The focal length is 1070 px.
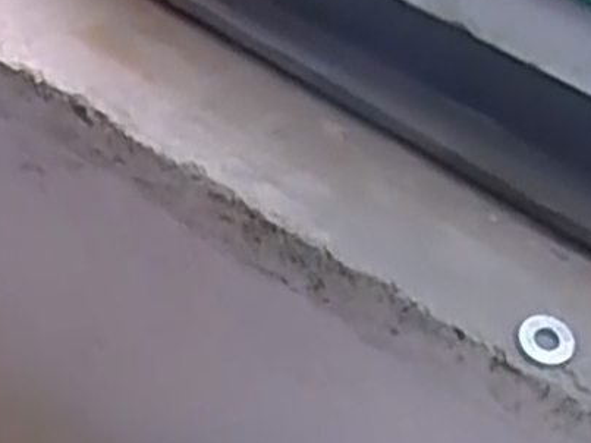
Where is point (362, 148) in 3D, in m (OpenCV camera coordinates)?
(0.025, -0.027, 0.405)

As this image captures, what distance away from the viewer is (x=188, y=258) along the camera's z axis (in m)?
0.428

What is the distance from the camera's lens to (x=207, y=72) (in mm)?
426

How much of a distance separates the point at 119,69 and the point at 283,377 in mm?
145

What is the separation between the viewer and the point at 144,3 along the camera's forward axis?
437 mm

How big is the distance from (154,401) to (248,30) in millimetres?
216

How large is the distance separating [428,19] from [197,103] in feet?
0.299

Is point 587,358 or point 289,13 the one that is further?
point 289,13

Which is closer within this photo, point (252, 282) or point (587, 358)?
point (587, 358)

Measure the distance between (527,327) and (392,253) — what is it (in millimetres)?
52

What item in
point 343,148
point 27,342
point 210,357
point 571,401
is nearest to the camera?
point 571,401

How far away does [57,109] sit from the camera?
0.411 meters

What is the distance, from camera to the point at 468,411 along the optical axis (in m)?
0.388

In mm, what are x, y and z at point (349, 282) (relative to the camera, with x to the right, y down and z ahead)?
(19, 21, 379)

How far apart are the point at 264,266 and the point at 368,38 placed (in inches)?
3.83

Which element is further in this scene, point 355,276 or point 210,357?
point 210,357

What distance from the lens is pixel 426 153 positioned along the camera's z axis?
409mm

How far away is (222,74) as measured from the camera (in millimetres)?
426

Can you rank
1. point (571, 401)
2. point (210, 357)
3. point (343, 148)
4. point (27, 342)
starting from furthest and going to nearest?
point (27, 342) > point (210, 357) > point (343, 148) > point (571, 401)

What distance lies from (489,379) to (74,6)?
0.219 meters

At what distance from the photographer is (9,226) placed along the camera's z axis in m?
0.503

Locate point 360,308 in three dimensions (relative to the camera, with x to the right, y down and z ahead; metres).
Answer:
(0.023, 0.031, 0.386)

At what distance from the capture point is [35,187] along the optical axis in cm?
46.1
